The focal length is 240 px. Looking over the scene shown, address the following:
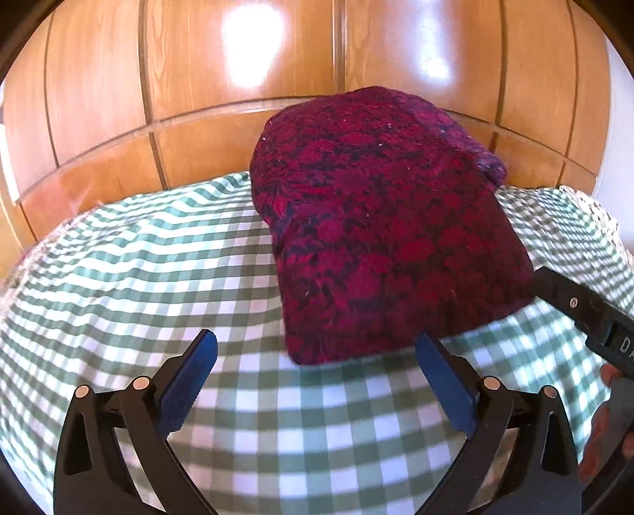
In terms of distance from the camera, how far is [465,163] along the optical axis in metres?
0.182

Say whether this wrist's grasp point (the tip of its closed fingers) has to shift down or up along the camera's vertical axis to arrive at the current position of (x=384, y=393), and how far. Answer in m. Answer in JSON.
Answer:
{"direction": "down", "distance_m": 0.045}

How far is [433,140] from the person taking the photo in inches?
7.91

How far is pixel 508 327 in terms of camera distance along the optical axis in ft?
0.518

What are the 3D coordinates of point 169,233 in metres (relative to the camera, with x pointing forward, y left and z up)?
(0.286, 0.200, 0.042)

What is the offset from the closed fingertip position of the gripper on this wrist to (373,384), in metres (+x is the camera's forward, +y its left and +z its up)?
(0.006, -0.035, -0.040)

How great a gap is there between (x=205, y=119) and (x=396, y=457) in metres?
0.615

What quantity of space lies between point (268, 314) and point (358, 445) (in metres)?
0.117

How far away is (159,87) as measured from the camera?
1.157ft

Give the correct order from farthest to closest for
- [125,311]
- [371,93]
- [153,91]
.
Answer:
[153,91] → [371,93] → [125,311]

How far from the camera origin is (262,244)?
26.4cm

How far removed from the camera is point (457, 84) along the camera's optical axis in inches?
14.96

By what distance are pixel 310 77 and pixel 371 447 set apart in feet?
1.866

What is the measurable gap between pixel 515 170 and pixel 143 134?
1.025 metres

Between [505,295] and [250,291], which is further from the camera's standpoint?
[250,291]

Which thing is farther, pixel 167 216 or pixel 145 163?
pixel 145 163

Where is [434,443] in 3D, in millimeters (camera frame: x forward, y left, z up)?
(101, -68, -104)

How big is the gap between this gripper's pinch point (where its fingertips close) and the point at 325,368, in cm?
3.7

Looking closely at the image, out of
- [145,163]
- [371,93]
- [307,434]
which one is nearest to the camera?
[307,434]

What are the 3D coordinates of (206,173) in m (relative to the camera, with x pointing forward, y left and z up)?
(0.512, 0.264, 0.216)

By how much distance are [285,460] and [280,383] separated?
0.167 feet

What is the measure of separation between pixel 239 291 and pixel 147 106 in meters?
0.536

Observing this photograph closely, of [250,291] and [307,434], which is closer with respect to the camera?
[307,434]

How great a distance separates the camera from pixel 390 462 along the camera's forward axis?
0.097m

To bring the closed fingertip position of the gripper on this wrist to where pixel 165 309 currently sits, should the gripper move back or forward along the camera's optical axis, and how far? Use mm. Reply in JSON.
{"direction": "forward", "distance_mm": 60}

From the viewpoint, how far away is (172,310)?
190 mm

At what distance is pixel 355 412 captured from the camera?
12.3cm
